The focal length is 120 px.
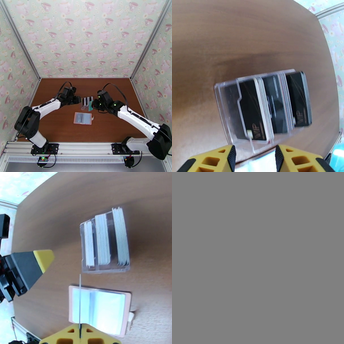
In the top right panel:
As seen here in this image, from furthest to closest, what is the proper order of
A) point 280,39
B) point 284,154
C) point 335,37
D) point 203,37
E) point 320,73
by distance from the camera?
point 335,37 > point 320,73 > point 280,39 > point 203,37 > point 284,154

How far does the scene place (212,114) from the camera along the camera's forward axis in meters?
0.163

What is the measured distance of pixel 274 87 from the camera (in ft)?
0.512

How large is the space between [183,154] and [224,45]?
7.34 inches

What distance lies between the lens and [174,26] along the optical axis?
5.32 inches

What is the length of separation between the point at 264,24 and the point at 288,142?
0.900ft

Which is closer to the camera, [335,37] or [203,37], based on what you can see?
[203,37]

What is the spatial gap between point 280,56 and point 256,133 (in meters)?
0.178

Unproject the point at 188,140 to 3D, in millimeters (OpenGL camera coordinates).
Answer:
(-99, -78, -135)

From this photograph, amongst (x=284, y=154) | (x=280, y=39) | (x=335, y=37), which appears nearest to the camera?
(x=284, y=154)

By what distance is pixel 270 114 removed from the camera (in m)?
0.157

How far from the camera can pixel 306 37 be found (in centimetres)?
35.6

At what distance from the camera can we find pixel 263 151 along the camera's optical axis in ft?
0.672

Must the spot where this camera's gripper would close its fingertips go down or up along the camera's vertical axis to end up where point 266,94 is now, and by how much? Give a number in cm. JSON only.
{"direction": "up", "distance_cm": 4.0}

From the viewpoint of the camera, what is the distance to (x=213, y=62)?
0.174 m

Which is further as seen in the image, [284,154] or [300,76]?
[300,76]

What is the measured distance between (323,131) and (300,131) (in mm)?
160

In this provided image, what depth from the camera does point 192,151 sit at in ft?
0.440

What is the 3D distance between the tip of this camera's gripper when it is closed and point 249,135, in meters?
0.071

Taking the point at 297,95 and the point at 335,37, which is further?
the point at 335,37

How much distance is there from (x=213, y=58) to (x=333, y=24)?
2.233ft

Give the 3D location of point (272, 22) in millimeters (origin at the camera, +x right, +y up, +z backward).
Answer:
(36, 159, -264)

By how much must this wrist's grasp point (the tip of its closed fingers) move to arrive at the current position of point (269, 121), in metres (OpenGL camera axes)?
(0.013, 0.006, -0.059)

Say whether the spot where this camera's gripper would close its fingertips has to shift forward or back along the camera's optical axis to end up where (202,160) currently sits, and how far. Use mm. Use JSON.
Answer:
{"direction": "back", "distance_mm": 31}

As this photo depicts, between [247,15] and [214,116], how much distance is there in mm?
209

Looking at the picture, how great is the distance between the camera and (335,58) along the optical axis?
0.539 meters

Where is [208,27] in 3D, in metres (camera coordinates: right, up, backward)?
(-0.084, 0.100, -0.171)
